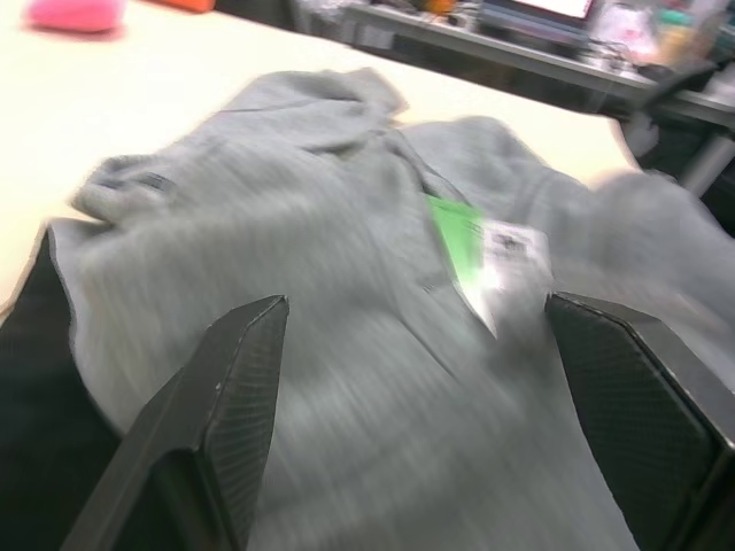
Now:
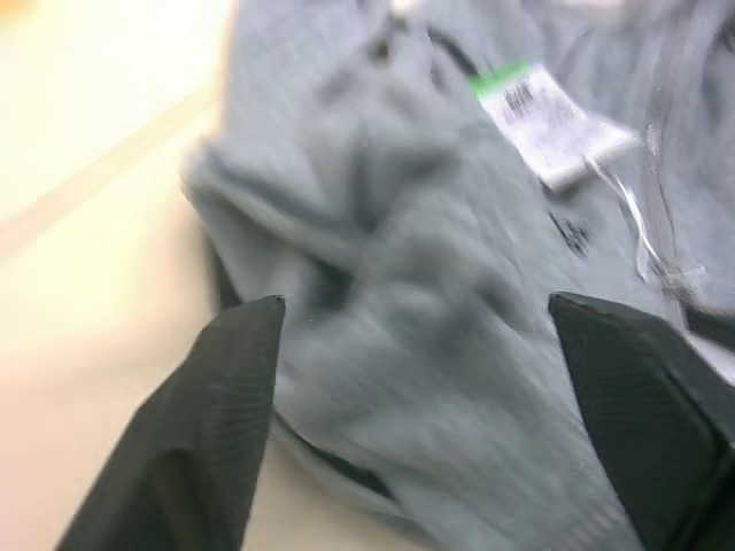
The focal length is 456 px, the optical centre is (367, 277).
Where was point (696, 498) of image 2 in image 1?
on the gripper
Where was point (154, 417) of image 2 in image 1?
on the gripper
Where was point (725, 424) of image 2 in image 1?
on the gripper
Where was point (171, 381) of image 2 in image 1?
on the gripper
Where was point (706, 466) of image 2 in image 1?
on the gripper
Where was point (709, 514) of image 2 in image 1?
on the gripper
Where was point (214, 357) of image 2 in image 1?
on the gripper
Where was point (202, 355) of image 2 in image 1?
on the gripper
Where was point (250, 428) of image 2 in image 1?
on the gripper
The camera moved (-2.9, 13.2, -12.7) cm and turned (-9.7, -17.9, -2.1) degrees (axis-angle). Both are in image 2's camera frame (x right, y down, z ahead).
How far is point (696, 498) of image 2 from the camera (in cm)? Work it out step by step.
Same point in image 1: it moves with the camera, so can't triangulate
Estimated depth ~ 6.0 cm
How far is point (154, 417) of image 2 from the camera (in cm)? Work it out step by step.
Same point in image 1: it moves with the camera, so can't triangulate
Estimated depth ~ 6.1 cm
